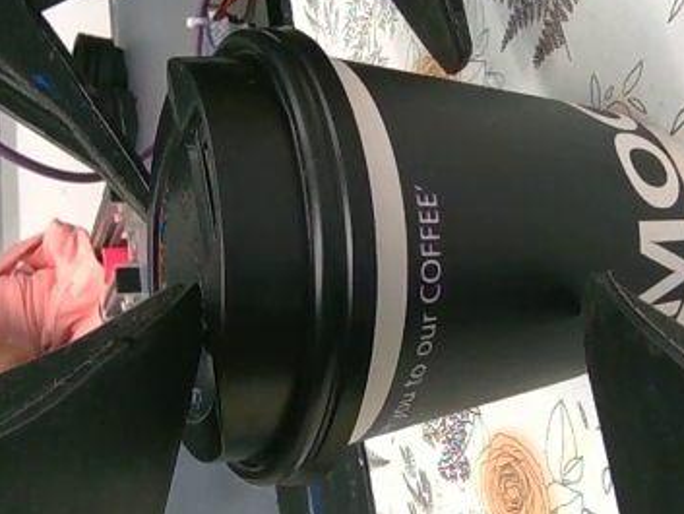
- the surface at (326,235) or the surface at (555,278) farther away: surface at (555,278)
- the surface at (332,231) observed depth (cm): 12.4
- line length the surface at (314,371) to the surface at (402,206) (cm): 3.1
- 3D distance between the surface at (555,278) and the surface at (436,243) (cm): 2.9
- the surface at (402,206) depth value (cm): 13.0
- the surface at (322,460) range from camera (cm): 14.0
